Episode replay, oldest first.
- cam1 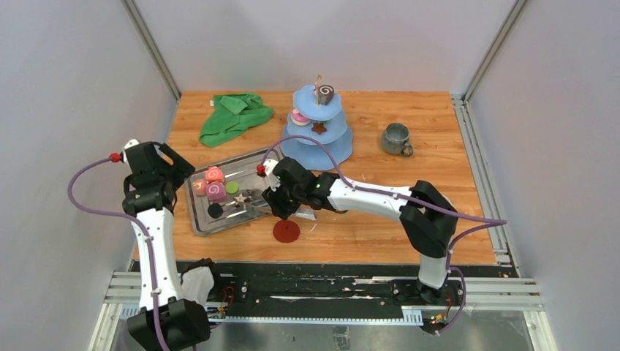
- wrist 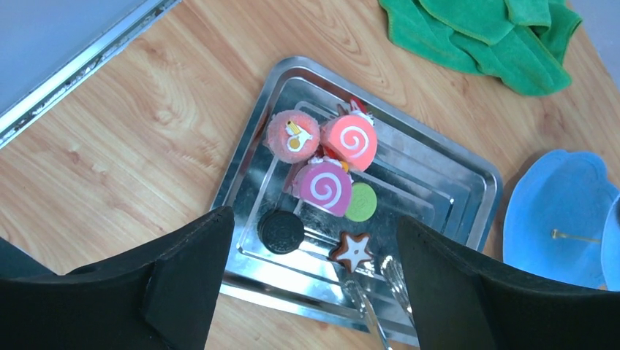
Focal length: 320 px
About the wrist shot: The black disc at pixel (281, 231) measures 49 millimetres across.
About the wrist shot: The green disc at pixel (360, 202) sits 364 millimetres from the camera.
